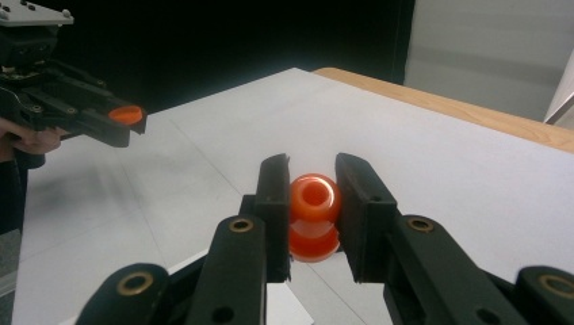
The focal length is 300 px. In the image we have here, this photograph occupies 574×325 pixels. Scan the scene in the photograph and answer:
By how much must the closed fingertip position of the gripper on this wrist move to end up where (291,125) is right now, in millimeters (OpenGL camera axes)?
(-1, 60, -314)

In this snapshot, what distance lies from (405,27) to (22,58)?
160.1cm

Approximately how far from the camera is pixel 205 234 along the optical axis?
0.268 m

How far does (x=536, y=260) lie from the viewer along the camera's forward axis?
0.696 ft

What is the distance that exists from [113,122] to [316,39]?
2.575ft

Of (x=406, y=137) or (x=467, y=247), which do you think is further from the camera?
(x=406, y=137)

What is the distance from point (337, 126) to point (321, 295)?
252mm

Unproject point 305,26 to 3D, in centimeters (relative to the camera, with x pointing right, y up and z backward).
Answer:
(5.5, 39.8, -86.1)

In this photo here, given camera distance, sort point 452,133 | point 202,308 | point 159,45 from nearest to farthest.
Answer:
1. point 202,308
2. point 452,133
3. point 159,45

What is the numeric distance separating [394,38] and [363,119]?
3.341ft

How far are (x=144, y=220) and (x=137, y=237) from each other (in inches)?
0.90

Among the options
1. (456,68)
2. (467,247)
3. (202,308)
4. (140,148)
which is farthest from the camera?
(456,68)

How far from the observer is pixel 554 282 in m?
0.056

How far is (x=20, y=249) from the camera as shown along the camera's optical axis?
0.276 m

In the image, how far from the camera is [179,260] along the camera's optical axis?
0.807ft

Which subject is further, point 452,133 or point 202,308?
point 452,133

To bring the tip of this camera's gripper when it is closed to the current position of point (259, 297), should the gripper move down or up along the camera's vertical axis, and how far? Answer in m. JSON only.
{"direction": "down", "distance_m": 0.016}

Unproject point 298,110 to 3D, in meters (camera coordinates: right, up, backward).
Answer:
(0.019, 0.082, -0.466)

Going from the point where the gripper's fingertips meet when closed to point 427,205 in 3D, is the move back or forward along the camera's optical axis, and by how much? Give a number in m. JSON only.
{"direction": "forward", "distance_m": 0.157}

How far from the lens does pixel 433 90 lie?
5.401ft

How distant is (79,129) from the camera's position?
0.247m

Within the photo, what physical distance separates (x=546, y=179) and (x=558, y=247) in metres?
0.089

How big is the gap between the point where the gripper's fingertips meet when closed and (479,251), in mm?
188

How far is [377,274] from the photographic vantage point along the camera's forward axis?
0.077m

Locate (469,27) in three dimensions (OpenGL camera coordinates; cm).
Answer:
(87.2, 64.2, -139.4)

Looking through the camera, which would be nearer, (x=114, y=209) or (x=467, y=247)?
(x=467, y=247)

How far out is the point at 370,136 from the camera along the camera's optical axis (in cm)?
38.0
